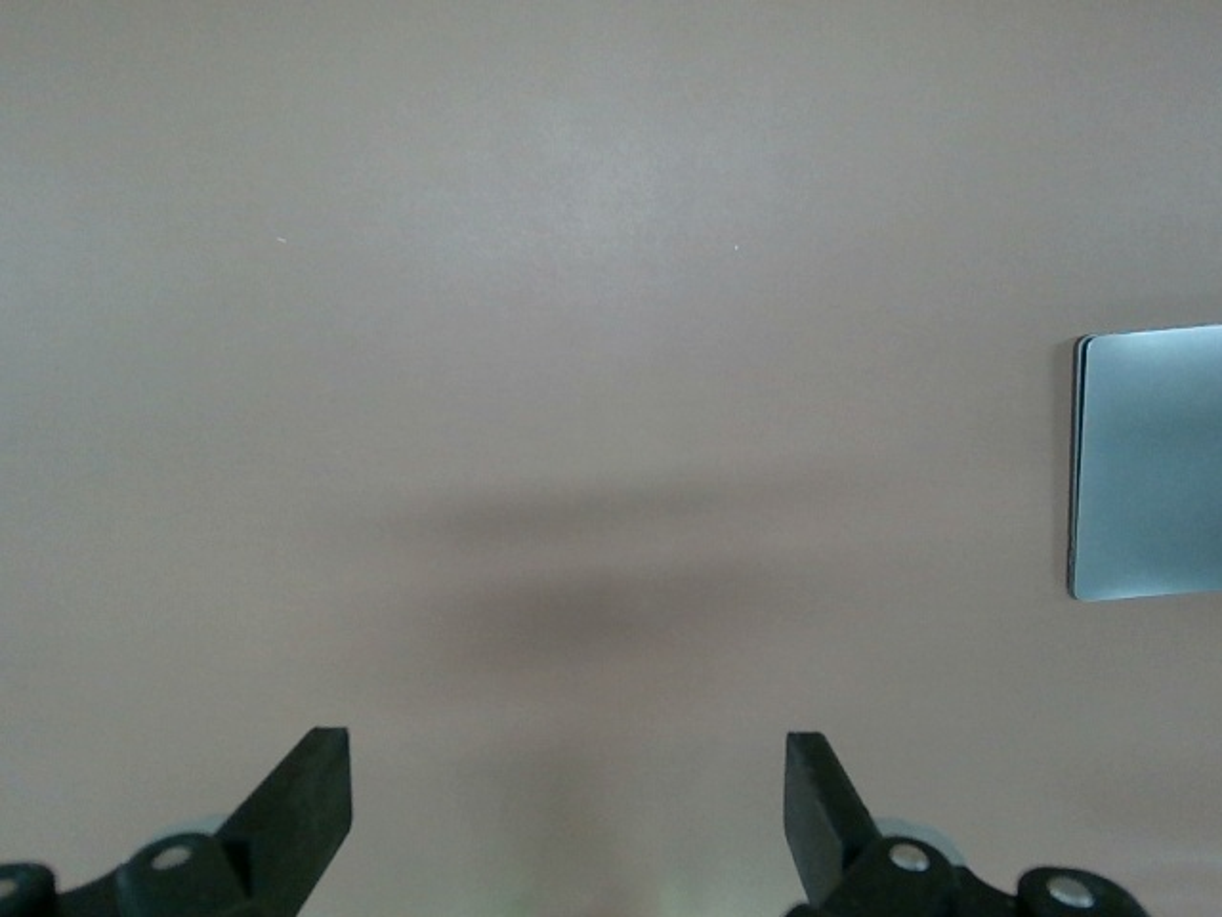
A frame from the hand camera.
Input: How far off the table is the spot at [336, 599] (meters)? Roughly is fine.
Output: 0.00m
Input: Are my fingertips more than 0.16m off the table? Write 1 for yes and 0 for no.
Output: 1
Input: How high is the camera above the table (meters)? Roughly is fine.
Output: 0.55m
